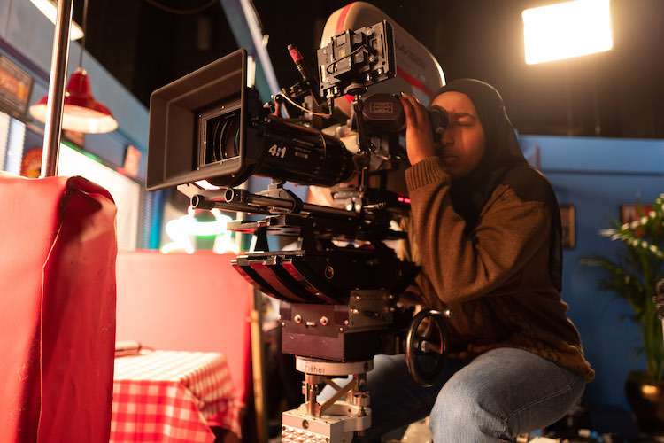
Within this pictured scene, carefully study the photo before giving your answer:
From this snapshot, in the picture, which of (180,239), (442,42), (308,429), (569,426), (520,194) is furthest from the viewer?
(569,426)

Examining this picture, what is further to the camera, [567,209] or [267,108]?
[567,209]

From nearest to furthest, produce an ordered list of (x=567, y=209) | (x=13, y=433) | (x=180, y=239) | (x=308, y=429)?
(x=13, y=433), (x=308, y=429), (x=180, y=239), (x=567, y=209)

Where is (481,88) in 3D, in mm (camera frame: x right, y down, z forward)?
(388, -346, 1175)

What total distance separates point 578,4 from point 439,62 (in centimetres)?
84

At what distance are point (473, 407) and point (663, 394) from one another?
3.59m

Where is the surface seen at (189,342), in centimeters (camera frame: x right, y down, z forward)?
(-58, 49, 184)

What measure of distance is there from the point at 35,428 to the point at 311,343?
1.53 feet

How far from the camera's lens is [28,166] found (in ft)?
9.09

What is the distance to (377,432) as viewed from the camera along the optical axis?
3.79 ft

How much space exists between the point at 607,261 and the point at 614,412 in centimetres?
133

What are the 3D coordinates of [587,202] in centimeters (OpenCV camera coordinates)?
(263, -20, 465)

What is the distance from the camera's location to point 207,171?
0.80 meters

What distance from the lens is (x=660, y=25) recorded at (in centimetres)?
344

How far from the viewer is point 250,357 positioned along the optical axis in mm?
1828

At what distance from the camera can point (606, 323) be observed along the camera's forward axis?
4.41 meters

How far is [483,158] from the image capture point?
1204mm

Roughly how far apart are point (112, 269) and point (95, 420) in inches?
10.4

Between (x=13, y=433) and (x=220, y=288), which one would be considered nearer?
(x=13, y=433)

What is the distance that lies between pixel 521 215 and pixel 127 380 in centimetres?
110

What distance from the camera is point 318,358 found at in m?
0.90

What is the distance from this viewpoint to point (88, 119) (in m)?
2.21

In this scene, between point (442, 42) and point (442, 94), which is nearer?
point (442, 94)
